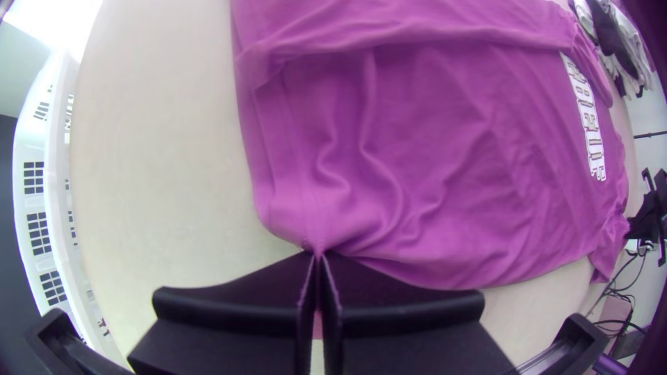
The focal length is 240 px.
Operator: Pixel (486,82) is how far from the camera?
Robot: about 15.3 centimeters
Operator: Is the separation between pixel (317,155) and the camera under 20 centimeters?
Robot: yes
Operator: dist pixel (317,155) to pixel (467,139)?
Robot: about 11.4 centimeters
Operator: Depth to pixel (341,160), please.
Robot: about 15.5 centimeters
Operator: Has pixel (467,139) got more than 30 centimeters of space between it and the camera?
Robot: no
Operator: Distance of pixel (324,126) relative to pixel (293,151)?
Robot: about 2.6 centimeters
